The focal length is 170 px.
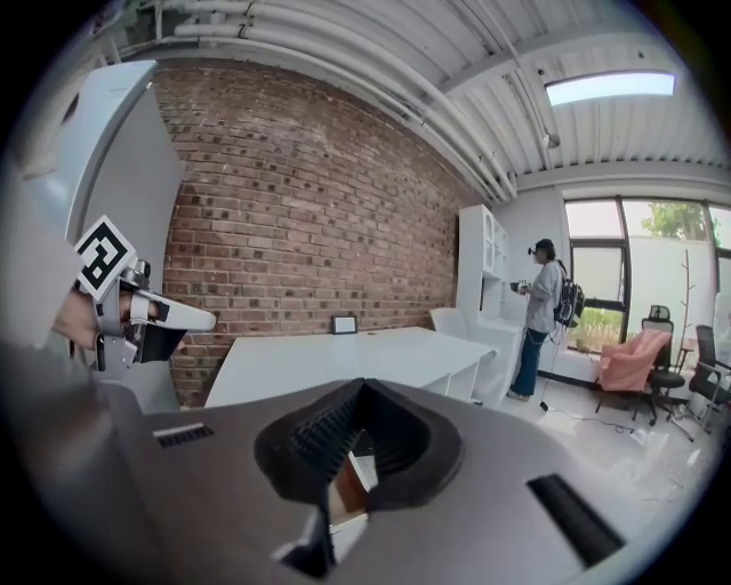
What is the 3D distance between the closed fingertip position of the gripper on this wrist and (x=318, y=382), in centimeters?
44.1

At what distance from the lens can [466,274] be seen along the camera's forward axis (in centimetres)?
149.8

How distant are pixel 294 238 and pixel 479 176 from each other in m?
2.312

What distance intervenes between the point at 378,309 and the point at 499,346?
110.3 cm

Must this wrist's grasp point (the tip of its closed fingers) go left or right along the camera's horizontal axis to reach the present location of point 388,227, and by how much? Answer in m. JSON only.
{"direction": "right", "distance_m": 0.165}

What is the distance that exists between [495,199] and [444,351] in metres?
2.655

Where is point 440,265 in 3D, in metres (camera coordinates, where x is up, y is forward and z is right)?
(0.279, 1.505, 0.681)

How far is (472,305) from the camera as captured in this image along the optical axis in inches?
57.14

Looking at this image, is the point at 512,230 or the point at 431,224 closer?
the point at 431,224

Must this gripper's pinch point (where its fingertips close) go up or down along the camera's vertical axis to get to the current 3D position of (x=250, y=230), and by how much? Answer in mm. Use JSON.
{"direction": "up", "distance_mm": 368}

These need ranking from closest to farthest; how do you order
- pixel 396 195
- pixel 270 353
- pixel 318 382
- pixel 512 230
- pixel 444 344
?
pixel 318 382 → pixel 270 353 → pixel 444 344 → pixel 396 195 → pixel 512 230

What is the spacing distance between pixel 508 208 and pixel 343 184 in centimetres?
264.2

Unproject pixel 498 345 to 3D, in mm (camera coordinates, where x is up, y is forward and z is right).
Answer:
(-422, 1233, 1126)

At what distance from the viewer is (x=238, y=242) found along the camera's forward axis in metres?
0.685

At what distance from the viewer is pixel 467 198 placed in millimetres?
1781

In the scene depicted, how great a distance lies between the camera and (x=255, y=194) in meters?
0.695

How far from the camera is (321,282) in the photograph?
0.931 metres

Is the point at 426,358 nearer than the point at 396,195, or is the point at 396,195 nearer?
the point at 426,358

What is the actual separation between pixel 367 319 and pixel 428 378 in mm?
634

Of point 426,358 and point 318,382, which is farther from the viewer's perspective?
point 426,358

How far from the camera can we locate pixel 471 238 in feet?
4.772

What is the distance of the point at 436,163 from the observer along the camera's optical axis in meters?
1.430

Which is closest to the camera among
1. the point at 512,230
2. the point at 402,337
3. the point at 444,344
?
the point at 444,344

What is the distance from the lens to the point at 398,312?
49.54 inches

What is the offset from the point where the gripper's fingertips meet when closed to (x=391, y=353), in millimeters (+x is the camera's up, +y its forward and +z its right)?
(-203, 637, 119)

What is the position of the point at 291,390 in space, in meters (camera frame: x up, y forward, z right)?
(-0.253, 0.412, -0.199)

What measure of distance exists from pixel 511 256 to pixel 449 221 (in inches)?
54.26
